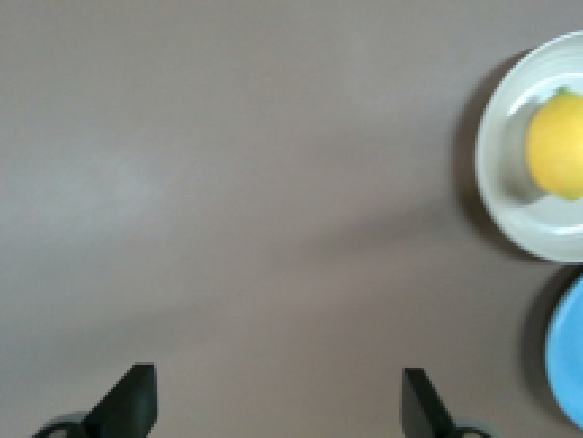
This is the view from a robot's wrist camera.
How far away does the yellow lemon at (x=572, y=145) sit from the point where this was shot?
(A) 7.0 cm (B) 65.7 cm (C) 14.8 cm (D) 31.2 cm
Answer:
(D) 31.2 cm
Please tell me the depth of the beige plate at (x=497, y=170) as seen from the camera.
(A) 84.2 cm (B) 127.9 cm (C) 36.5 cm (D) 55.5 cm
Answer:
(C) 36.5 cm
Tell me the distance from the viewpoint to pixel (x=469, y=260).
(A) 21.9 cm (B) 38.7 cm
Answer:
(B) 38.7 cm
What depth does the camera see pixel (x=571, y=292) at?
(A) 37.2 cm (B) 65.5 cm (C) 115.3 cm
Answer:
(A) 37.2 cm
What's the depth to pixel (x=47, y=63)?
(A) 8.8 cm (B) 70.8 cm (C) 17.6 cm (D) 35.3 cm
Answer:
(D) 35.3 cm
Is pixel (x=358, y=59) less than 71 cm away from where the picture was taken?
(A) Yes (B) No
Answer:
(A) Yes
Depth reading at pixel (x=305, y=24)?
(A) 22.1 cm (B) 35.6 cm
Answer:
(B) 35.6 cm
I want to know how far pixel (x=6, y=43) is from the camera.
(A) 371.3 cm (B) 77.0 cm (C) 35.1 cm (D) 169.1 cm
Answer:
(C) 35.1 cm
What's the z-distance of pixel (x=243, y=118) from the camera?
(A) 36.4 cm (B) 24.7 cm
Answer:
(A) 36.4 cm
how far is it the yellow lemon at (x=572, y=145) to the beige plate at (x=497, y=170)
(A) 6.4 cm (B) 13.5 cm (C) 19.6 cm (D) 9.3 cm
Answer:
(A) 6.4 cm
